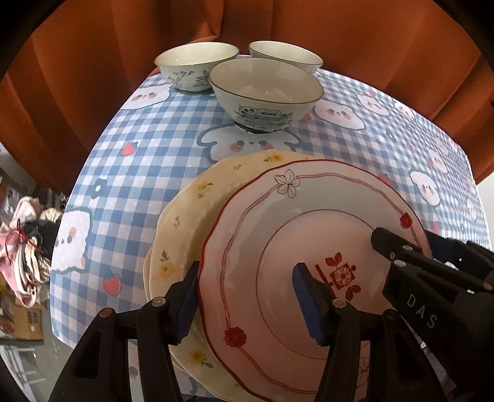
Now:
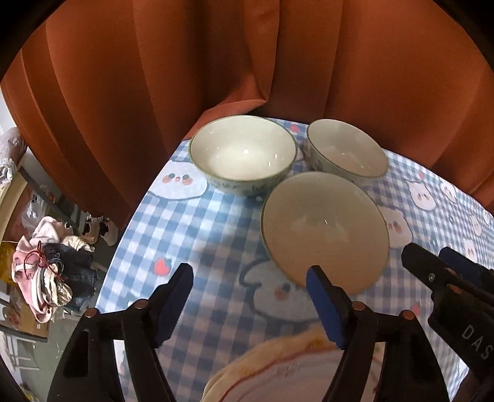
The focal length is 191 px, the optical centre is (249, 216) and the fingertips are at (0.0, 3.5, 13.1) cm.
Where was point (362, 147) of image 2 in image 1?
[300, 56]
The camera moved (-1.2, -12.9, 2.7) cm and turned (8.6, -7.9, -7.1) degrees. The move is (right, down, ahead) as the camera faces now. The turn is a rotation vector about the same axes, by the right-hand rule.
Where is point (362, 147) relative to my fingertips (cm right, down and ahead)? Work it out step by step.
In image 1: (300, 56)
Lens distortion: too large to triangulate
Depth ≈ 24.8 cm
Right of the camera ≈ 17.8 cm
Down from the camera ≈ -10.8 cm
From the fingertips = (right, down, depth) - fingertips = (17.8, -10.8, 24.8) - (0.0, 3.5, 13.1) = (17.8, -14.3, 11.7) cm
Between the fingers? no
